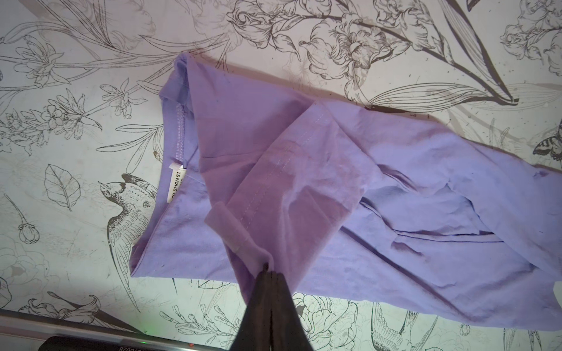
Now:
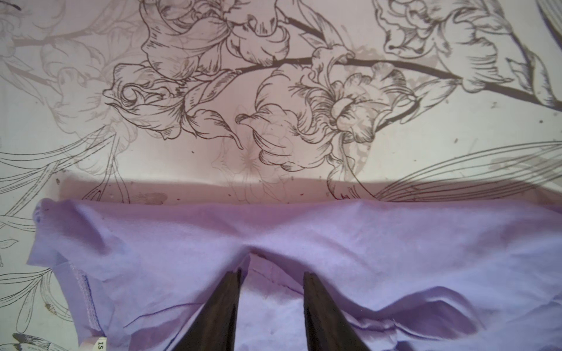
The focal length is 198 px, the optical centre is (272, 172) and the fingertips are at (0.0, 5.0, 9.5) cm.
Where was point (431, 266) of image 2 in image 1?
[395, 141]
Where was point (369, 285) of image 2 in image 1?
[367, 148]
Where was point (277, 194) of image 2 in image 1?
[316, 92]
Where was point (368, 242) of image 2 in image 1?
[364, 128]
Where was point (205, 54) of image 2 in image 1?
[287, 4]
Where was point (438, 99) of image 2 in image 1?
[401, 51]
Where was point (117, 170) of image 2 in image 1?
[225, 62]
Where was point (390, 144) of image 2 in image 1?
[378, 72]
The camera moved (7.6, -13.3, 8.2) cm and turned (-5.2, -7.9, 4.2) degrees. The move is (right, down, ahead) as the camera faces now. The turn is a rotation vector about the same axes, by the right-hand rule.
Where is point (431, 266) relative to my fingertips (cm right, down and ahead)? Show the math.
Match in image 1: (395, 141)
Lens distortion: small
With the camera's turn undone = (395, 141) rotated by (5.2, 7.9, -4.2) degrees = (436, 107)
Disparity in y = 107 − 266 = -159 px
Pixels from centre = 107 − 172 = -65 px
Depth = (focal length × move down − pixels from centre × move ahead) ÷ disparity = (198 × (-13.3) − (-65) × 8.2) ÷ (-159) = (-2633.4 − (-533)) ÷ (-159) = -2100.4 ÷ (-159) = 13.2 cm
Right of the camera ≈ 10.7 cm
Down from the camera ≈ 5.9 cm
Offset = (right, down, depth) − fingertips = (10.7, 5.9, 13.2) − (0.0, 5.0, 9.5) = (10.7, 0.9, 3.7) cm
Would the fingertips close on that exact spot? no
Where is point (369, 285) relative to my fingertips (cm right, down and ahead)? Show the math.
Match in image 1: (367, 148)
Lens distortion: small
With the camera's turn undone = (367, 148) rotated by (5.2, 7.9, -4.2) degrees = (402, 118)
Disparity in y = 118 − 285 = -167 px
Pixels from centre = 118 − 172 = -54 px
Depth = (focal length × move down − pixels from centre × move ahead) ÷ disparity = (198 × (-13.3) − (-54) × 8.2) ÷ (-167) = (-2633.4 − (-442.8)) ÷ (-167) = -2190.6 ÷ (-167) = 13.1 cm
Right of the camera ≈ 6.5 cm
Down from the camera ≈ 7.1 cm
Offset = (right, down, depth) − fingertips = (6.5, 7.1, 13.1) − (0.0, 5.0, 9.5) = (6.5, 2.1, 3.6) cm
Would the fingertips close on that exact spot? no
